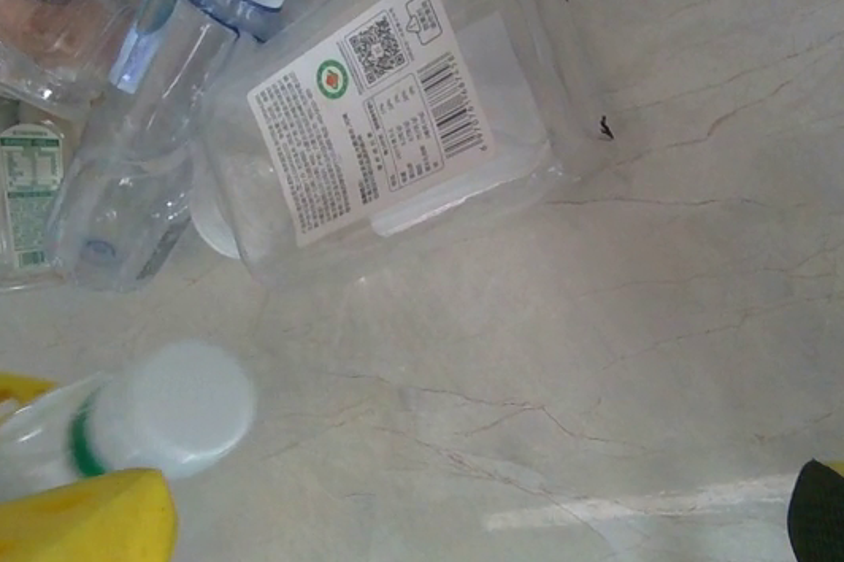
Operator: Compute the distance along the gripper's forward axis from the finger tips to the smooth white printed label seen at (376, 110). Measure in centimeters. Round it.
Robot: Around 13 cm forward.
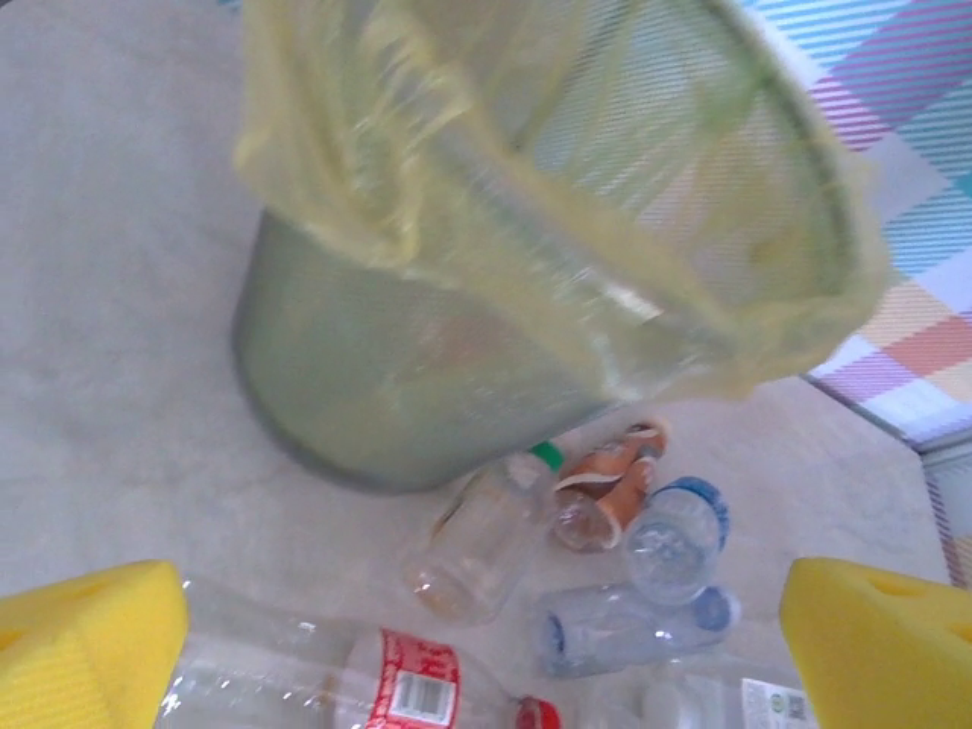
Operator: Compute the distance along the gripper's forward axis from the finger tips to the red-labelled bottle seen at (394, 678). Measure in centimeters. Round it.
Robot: Around 13 cm forward.
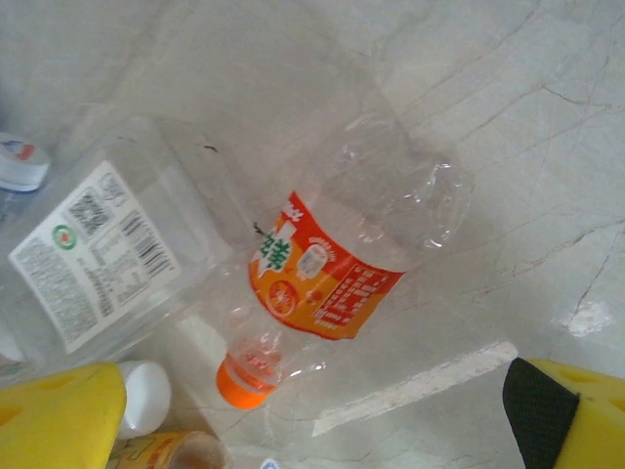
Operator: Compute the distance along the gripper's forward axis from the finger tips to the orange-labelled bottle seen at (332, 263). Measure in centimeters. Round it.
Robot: Around 5 cm forward.
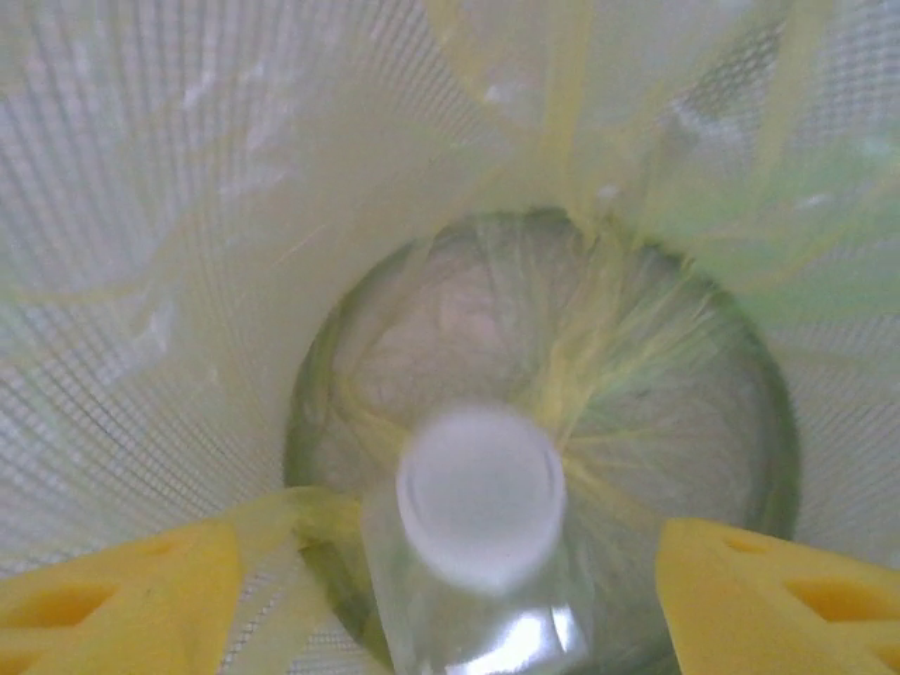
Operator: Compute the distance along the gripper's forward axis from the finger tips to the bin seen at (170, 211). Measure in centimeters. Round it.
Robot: Around 4 cm forward.
